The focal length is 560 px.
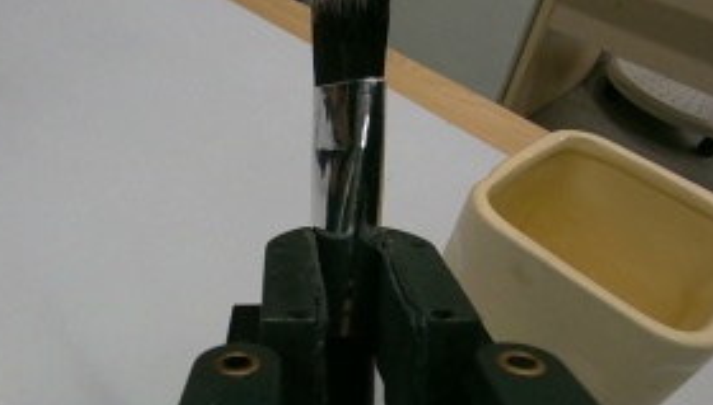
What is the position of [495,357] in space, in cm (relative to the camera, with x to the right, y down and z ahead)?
(1.7, 1.9, 7.0)

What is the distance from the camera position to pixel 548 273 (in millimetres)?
163

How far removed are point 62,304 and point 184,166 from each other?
12.1 centimetres

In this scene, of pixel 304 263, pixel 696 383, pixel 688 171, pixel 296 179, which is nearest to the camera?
pixel 304 263

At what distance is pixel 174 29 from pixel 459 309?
0.47 meters

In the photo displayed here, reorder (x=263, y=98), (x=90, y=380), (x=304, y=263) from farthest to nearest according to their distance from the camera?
(x=263, y=98) → (x=90, y=380) → (x=304, y=263)

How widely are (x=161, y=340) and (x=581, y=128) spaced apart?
1.71 metres

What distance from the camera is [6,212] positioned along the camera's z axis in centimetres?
28.3

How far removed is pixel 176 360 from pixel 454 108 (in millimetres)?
331

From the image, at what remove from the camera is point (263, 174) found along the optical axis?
1.137 ft

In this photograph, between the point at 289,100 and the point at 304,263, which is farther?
the point at 289,100

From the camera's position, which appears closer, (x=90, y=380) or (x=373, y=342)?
(x=373, y=342)

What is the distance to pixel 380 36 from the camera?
79mm

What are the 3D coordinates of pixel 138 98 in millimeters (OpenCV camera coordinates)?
(-158, -76, 391)

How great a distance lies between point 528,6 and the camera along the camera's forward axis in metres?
1.42

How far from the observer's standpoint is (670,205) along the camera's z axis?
0.695 feet

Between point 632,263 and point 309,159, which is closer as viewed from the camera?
point 632,263

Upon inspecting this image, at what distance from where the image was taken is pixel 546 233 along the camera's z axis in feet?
0.79

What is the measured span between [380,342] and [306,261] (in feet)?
0.06

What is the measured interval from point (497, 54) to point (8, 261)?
1437 millimetres

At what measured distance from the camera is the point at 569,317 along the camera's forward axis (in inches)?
6.45

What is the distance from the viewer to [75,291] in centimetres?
25.3

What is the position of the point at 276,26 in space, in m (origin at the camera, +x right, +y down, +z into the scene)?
(-0.082, -0.175, 0.561)
